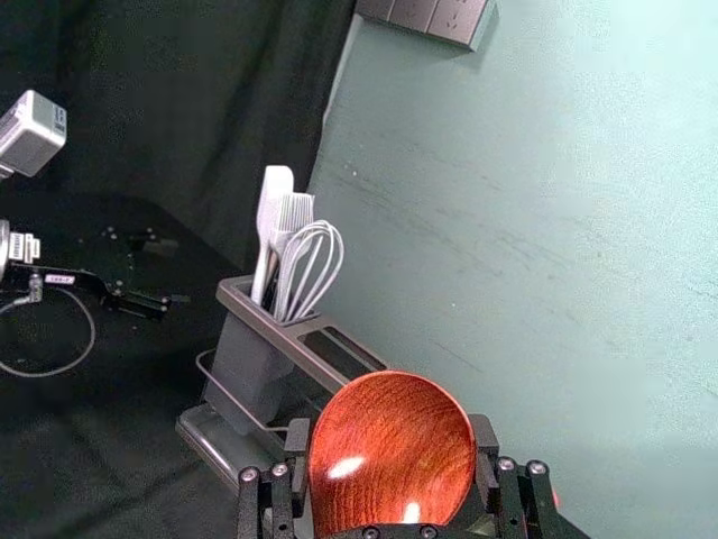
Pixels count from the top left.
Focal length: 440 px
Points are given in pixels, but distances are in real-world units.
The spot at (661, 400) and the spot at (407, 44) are 766 mm apart.
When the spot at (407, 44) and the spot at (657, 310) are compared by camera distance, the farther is the spot at (407, 44).
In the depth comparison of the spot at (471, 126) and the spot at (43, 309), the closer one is the spot at (43, 309).
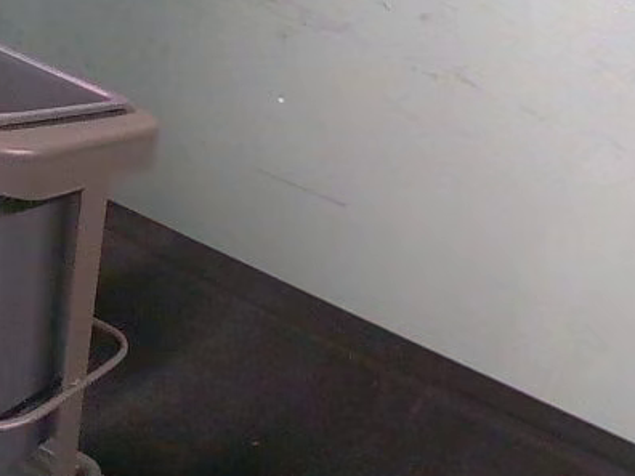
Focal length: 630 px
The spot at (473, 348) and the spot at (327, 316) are 366 mm apart.
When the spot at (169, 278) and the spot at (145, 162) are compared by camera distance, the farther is the spot at (169, 278).
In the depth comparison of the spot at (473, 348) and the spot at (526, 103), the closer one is the spot at (526, 103).
